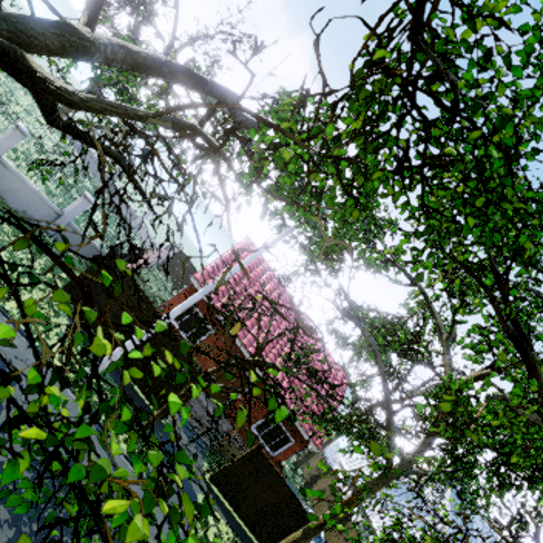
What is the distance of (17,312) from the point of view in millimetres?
13607

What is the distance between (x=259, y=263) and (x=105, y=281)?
24.8 meters

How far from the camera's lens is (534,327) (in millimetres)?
17019

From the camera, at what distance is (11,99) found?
30558mm

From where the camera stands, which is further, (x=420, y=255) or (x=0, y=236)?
(x=0, y=236)

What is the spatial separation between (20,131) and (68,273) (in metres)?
17.4

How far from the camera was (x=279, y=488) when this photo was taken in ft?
61.0

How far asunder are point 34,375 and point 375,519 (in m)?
32.5

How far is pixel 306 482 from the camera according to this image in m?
35.5

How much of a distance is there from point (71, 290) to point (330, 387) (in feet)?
34.4

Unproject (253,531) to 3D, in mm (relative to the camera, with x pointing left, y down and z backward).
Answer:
(730, 10503, -18582)

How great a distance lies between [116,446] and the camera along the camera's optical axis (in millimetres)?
1977

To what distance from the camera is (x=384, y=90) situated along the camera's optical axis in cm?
453

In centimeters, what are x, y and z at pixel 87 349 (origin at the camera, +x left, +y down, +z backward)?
(101, 44, -260)

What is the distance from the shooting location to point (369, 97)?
202 inches

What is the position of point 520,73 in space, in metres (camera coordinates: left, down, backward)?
(-2.01, -1.57, -4.45)

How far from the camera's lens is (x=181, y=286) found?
40804 mm

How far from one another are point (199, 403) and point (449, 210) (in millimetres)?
16571

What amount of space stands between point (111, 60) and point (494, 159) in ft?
15.7
